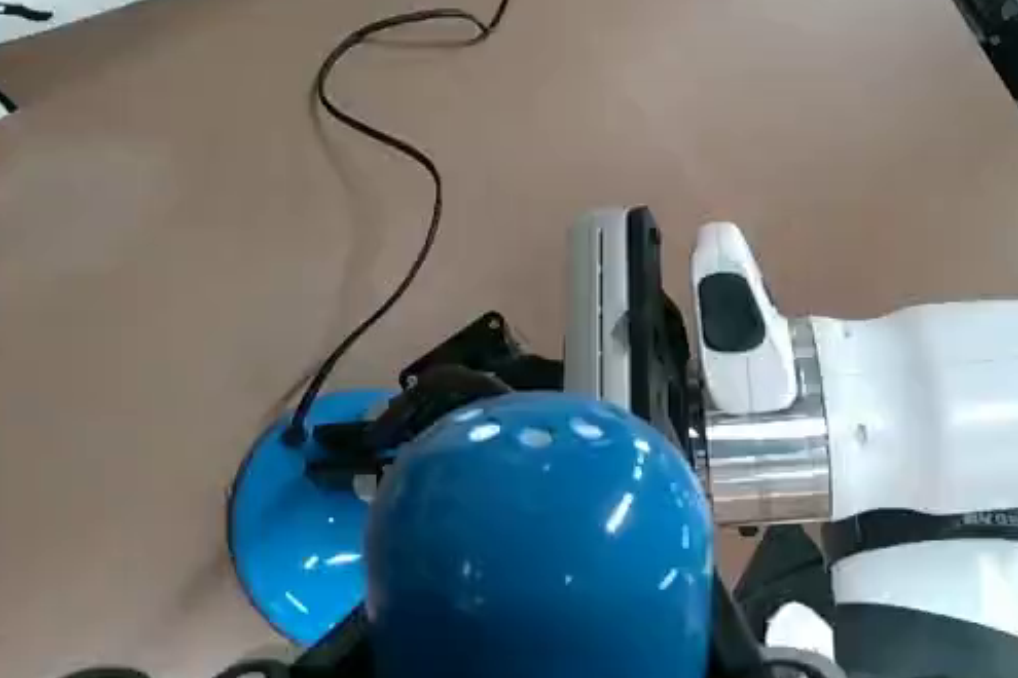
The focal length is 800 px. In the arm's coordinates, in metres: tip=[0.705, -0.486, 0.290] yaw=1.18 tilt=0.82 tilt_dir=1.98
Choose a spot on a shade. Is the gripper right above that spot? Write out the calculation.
Shade: pixel (539, 605)
Spot straight below the gripper: (224, 651)
Gap right in the picture ≈ -0.029 m (as if seen from straight overhead; perspective puts the point's pixel right of the landing spot)
Gap up in the picture ≈ -0.006 m (as if seen from straight overhead; perspective puts the point's pixel above the landing spot)
Picture right, in the arm's axes = (cos(yaw), sin(yaw)) = (cos(1.18), sin(1.18)) = (0.381, 0.925)
Picture up, in the arm's axes = (-sin(yaw), cos(yaw)) = (-0.925, 0.381)
Move = gap right * picture right + gap up * picture up = -0.029 * (0.381, 0.925) + (-0.006) * (-0.925, 0.381) = (-0.005, -0.029) m
Target = tip + move = (0.705, -0.486) + (-0.005, -0.029) = (0.700, -0.515) m
Distance to move = sqrt((-0.005)^2 + (-0.029)^2) = 0.029 m
Lined up (within 0.02 m)? 0.029 >= 0.02, so no
